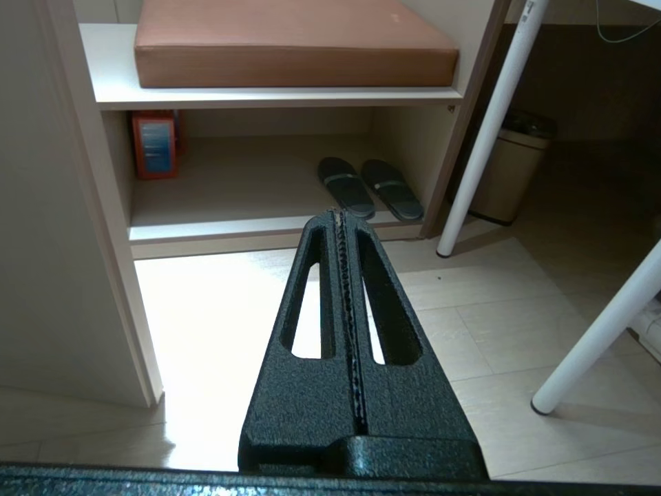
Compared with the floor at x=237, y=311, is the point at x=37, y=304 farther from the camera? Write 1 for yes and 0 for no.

0

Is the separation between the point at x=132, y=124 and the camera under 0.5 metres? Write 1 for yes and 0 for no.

0

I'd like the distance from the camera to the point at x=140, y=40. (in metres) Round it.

The point at x=140, y=40 sits about 0.84 metres away.

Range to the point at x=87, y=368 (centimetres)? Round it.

Maybe 74 centimetres.

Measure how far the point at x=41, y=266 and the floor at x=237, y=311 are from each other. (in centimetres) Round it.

Roughly 50 centimetres.

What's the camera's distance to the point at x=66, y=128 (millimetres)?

Roughly 439 millimetres from the viewpoint.

